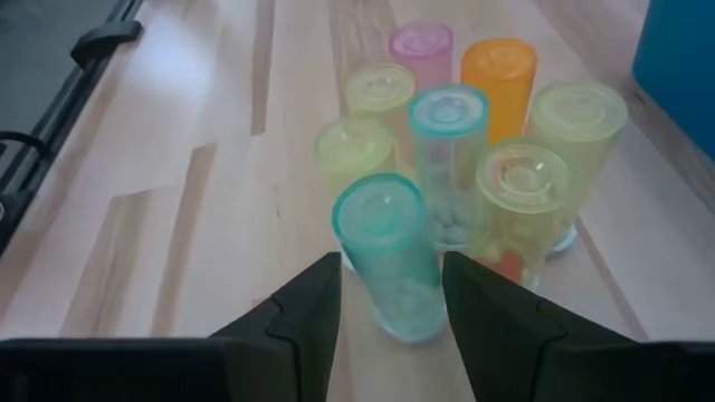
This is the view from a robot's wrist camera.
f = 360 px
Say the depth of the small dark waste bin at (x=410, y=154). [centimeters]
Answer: not visible
